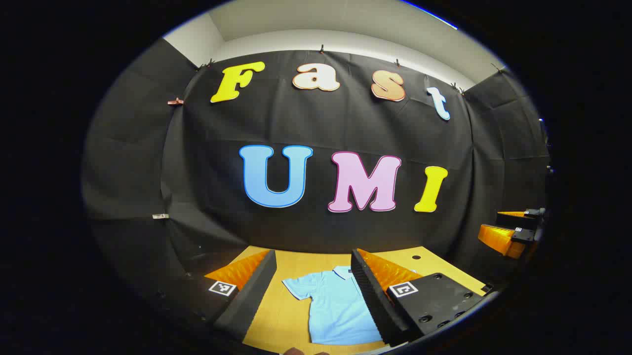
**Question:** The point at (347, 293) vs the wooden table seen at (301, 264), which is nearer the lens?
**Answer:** the point at (347, 293)

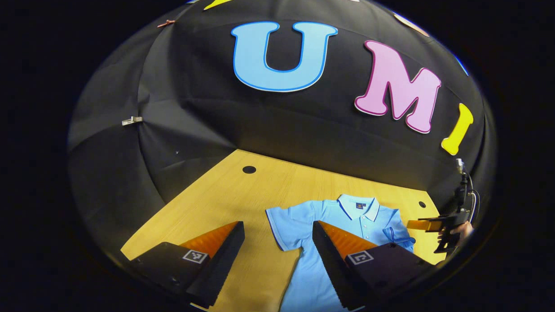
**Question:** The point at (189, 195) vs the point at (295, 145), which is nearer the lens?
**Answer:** the point at (189, 195)

